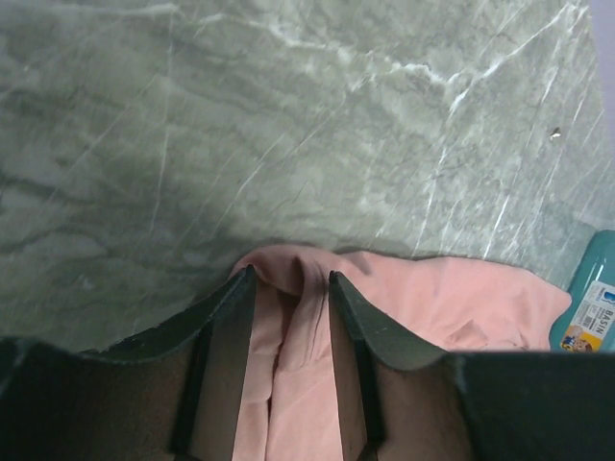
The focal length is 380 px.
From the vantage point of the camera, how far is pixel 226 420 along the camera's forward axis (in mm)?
100

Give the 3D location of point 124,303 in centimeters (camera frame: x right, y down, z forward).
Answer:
(-6.1, 2.4, 12.6)

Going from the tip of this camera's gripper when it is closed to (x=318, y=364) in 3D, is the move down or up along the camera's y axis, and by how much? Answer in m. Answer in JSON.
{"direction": "down", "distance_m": 0.048}

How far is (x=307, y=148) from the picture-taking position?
6.22 inches

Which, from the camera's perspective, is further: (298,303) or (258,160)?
(298,303)

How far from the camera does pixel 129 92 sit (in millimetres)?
107

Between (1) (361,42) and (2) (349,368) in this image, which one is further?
(1) (361,42)

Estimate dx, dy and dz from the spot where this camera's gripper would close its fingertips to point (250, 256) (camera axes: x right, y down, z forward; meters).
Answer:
(-0.017, -0.008, 0.003)

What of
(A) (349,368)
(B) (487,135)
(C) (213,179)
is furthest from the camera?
(B) (487,135)

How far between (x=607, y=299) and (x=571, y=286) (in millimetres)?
52

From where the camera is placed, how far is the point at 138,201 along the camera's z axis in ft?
0.391

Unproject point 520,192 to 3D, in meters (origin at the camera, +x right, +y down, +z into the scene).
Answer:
(0.195, -0.037, 0.340)

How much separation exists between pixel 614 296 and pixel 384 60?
0.636 m

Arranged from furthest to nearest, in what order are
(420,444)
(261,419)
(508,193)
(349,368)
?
(508,193) → (261,419) → (349,368) → (420,444)

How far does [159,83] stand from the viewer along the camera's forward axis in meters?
0.112

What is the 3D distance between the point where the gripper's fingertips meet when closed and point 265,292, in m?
0.019

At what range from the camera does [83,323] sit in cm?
11.9

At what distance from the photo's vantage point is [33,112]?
0.310 ft

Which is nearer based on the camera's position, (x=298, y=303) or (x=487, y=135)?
(x=298, y=303)

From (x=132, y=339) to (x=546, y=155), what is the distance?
15.55 inches

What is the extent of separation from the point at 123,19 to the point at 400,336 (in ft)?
0.357

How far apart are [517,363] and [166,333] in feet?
0.233

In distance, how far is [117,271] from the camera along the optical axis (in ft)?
0.399

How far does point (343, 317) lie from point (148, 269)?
72 millimetres

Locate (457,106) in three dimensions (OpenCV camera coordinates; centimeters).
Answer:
(9.1, -7.6, 22.5)

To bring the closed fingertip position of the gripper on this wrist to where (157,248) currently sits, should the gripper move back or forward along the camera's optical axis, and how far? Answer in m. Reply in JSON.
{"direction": "back", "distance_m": 0.021}

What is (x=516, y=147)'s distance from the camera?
0.303 meters
